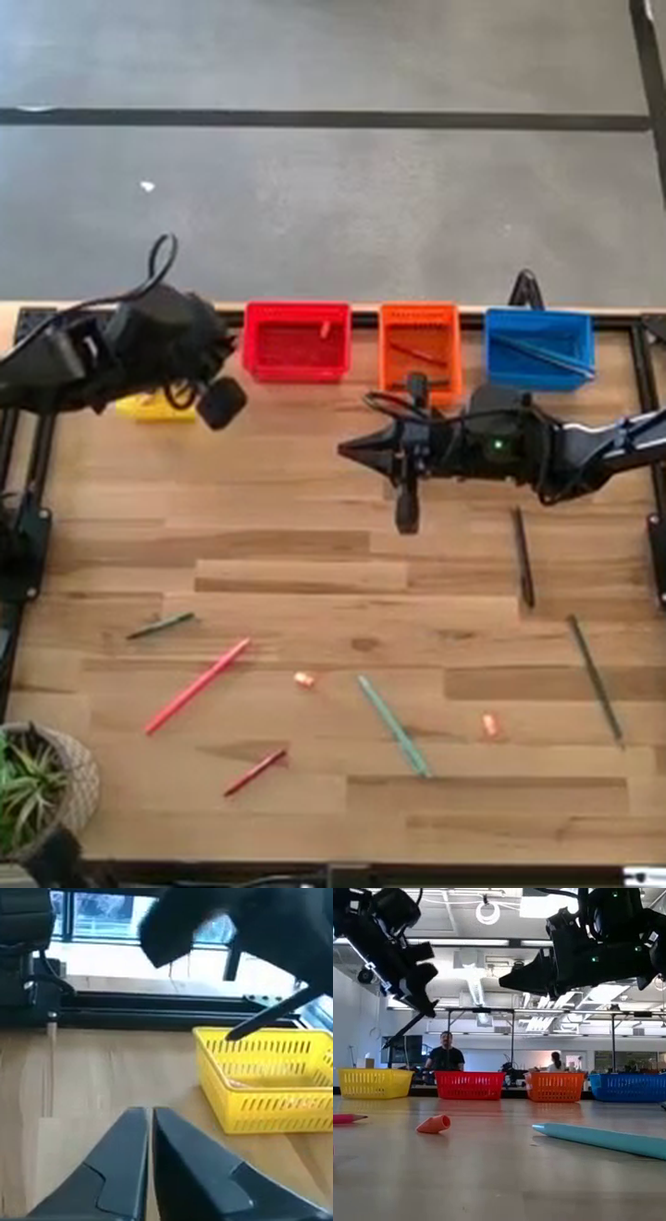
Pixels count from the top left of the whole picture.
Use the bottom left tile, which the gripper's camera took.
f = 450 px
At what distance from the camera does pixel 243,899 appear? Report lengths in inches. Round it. roughly 10 inches
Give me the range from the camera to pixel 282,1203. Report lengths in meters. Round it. roughly 0.06 meters
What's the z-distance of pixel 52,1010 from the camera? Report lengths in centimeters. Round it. roughly 52 centimeters
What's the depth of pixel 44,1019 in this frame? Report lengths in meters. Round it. roughly 0.51 meters
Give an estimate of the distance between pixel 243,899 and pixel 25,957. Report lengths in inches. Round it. roughly 12 inches
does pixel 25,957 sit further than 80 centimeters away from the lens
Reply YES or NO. NO
